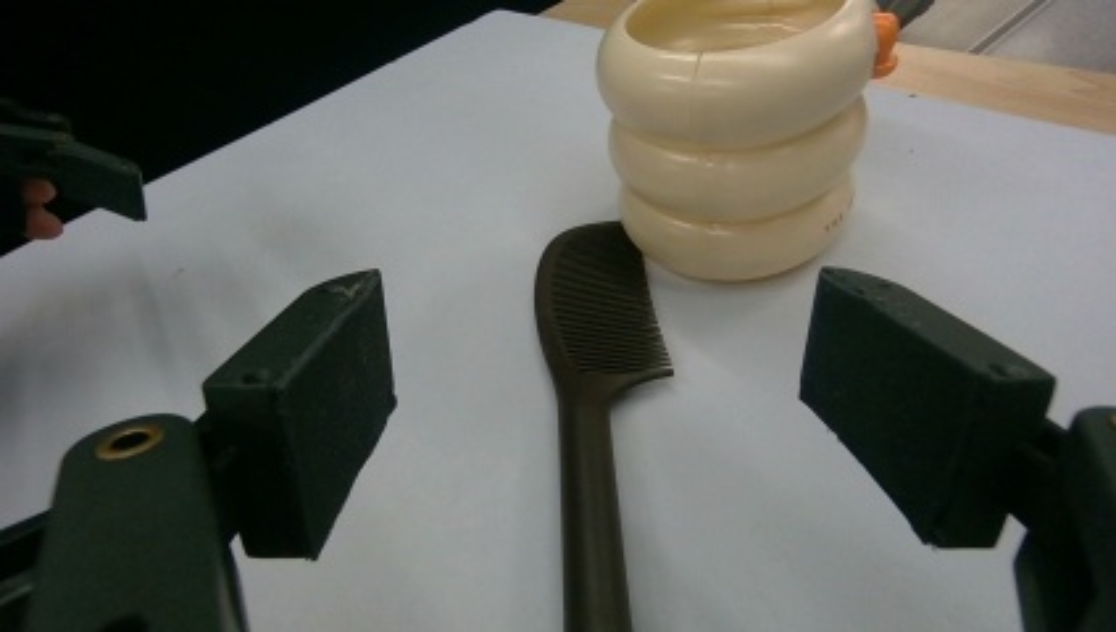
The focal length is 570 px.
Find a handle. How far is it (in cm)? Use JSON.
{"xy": [580, 438], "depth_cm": 19.4}
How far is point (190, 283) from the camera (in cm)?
33.6
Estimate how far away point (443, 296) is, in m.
0.28
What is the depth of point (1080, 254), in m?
0.22
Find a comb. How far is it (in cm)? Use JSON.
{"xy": [593, 309], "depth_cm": 24.5}
